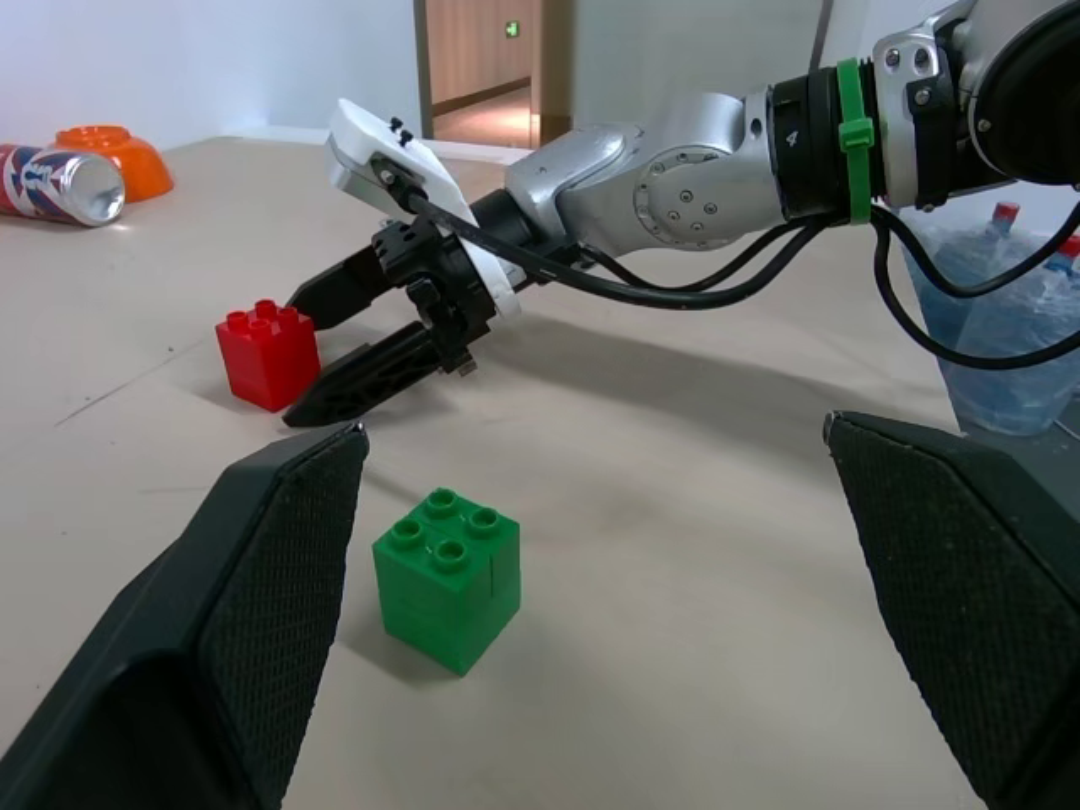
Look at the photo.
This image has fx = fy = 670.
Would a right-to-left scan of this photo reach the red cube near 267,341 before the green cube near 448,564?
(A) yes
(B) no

(B) no

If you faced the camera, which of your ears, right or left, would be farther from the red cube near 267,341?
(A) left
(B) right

(A) left

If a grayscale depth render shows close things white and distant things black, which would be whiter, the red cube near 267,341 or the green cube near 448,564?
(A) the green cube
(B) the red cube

(A) the green cube

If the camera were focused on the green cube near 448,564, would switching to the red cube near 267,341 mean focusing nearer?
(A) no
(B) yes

(A) no

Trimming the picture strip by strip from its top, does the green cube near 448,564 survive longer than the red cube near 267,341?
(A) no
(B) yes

(B) yes

